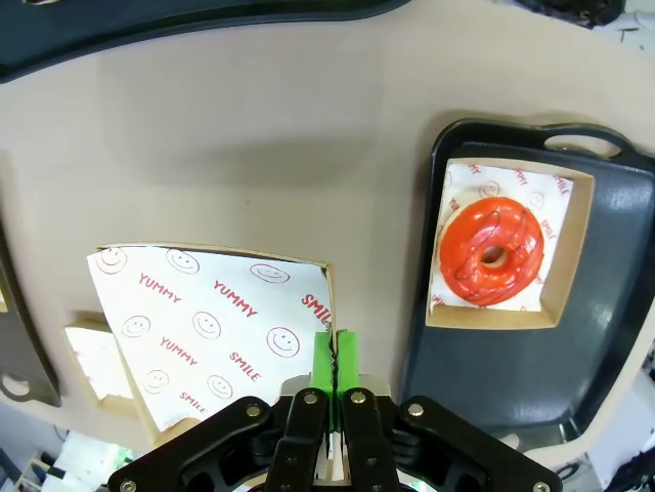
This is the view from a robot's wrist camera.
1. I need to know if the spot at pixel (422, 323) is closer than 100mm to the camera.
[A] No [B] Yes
A
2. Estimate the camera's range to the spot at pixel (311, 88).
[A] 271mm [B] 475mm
A
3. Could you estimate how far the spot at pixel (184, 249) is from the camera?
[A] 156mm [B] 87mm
A
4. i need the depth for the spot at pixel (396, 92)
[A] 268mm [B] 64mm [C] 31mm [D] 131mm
A
